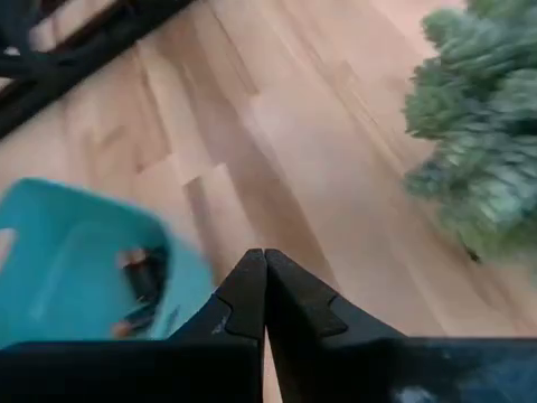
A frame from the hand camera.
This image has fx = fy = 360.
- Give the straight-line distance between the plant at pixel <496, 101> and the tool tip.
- 10.3 cm
